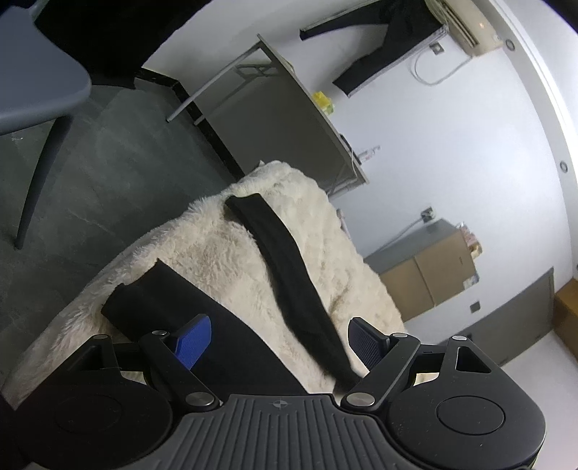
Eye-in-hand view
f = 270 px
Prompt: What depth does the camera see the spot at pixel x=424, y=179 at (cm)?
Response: Roughly 157.8 cm.

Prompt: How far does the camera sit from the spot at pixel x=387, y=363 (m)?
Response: Roughly 0.079 m.

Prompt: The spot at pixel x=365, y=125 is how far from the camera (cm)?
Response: Roughly 153.8 cm.

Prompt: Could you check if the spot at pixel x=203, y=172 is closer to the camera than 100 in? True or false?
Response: True.

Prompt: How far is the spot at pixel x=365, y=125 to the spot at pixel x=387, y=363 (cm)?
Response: Roughly 178.3 cm.

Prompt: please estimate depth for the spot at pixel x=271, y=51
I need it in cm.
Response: Roughly 112.8 cm.

